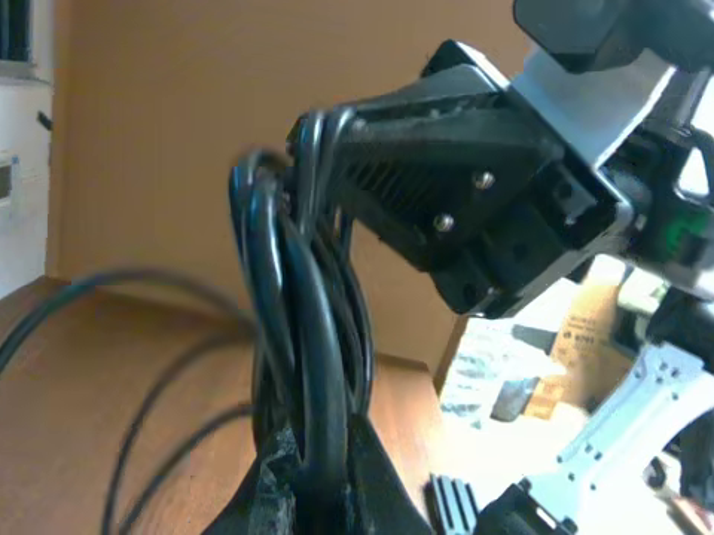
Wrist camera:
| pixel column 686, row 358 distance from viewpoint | 44.5 centimetres |
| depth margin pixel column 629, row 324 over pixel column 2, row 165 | 190.2 centimetres |
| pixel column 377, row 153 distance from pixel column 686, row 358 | 42.8 centimetres |
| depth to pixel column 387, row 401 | 84.1 centimetres |
